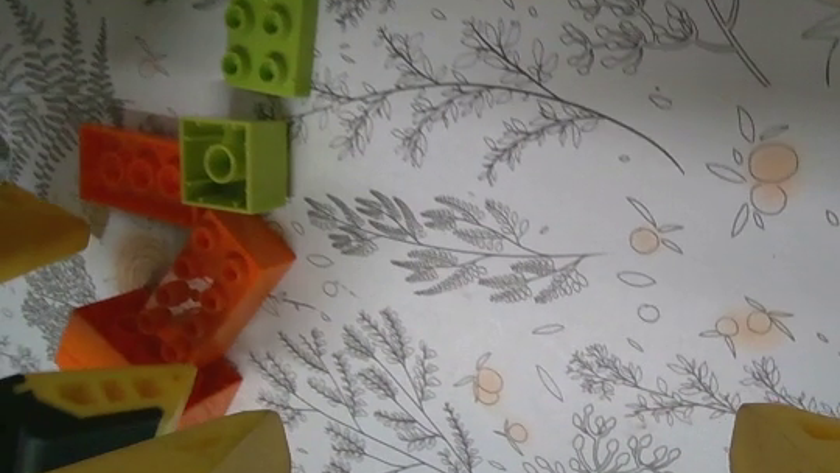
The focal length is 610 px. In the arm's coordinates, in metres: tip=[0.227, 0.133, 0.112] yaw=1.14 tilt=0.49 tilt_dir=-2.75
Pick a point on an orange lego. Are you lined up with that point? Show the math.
Orange lego: pixel (129, 168)
Spot straight below the gripper: (626, 281)
Error right in the picture ≈ -0.192 m
Error up in the picture ≈ 0.035 m
Picture right, in the arm's axes = (cos(yaw), sin(yaw)) = (cos(1.14), sin(1.14)) = (0.418, 0.909)
Picture up, in the arm's axes = (-sin(yaw), cos(yaw)) = (-0.909, 0.418)
Move = error right × picture right + error up × picture up = -0.192 × (0.418, 0.909) + 0.035 × (-0.909, 0.418) = (-0.112, -0.160) m
Goal = tip + move = (0.227, 0.133) + (-0.112, -0.160) = (0.115, -0.027) m
Length of the move = √((-0.112)² + (-0.160)²) = 0.195 m
Lined up (within 0.02 m)? 0.195 ≥ 0.02, so no
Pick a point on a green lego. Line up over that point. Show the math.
Green lego: pixel (234, 161)
Spot straight below the gripper: (626, 281)
Error right in the picture ≈ -0.130 m
Error up in the picture ≈ 0.038 m
Picture right, in the arm's axes = (cos(yaw), sin(yaw)) = (cos(1.14), sin(1.14)) = (0.418, 0.909)
Picture up, in the arm's axes = (-sin(yaw), cos(yaw)) = (-0.909, 0.418)
Move = error right × picture right + error up × picture up = -0.130 × (0.418, 0.909) + 0.038 × (-0.909, 0.418) = (-0.089, -0.102) m
Goal = tip + move = (0.227, 0.133) + (-0.089, -0.102) = (0.138, 0.031) m
Length of the move = √((-0.089)² + (-0.102)²) = 0.135 m
Lined up already (within 0.02 m)? 0.135 ≥ 0.02, so no
